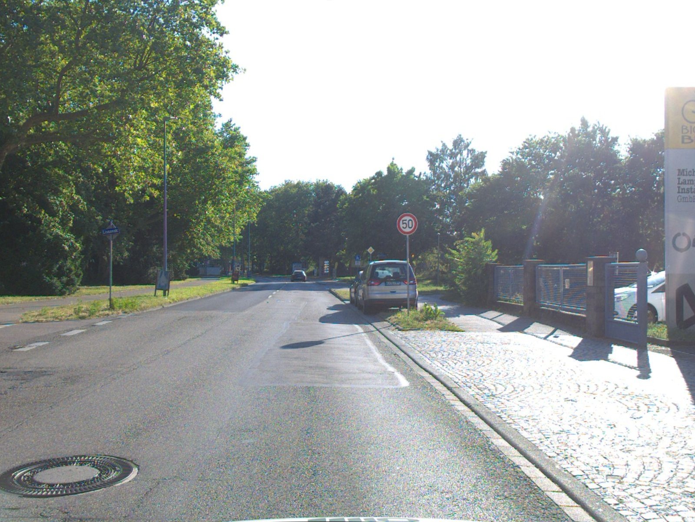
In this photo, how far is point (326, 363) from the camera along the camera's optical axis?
10.8m

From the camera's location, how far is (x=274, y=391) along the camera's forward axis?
27.9 ft

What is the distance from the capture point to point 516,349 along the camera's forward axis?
41.3 feet

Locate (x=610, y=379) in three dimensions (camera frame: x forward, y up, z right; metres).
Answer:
(9.09, -1.45, 3.37)

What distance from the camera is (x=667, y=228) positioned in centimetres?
1506

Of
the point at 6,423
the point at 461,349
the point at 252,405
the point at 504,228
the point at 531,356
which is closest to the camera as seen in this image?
the point at 6,423

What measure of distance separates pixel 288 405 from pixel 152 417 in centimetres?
150

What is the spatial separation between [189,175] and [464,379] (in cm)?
4489

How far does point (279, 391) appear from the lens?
27.9 feet

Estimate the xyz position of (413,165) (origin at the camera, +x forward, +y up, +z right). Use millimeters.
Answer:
(79627, 10277, 7503)

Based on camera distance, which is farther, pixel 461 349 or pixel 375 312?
pixel 375 312

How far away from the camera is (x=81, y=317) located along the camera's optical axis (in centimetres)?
2092

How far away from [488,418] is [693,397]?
2438 millimetres

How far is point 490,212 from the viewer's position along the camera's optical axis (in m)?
52.5

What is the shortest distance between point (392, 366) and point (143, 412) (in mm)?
4431

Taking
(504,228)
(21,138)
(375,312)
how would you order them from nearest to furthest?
(375,312) < (21,138) < (504,228)

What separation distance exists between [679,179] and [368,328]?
7.70 m

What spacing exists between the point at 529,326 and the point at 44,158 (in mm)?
27116

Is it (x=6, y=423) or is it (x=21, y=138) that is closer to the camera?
(x=6, y=423)

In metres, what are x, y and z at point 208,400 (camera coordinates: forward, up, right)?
(7.70, -1.47, -1.53)

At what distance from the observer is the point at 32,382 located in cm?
882

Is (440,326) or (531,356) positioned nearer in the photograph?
(531,356)

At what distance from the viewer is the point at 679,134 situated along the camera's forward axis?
1500cm
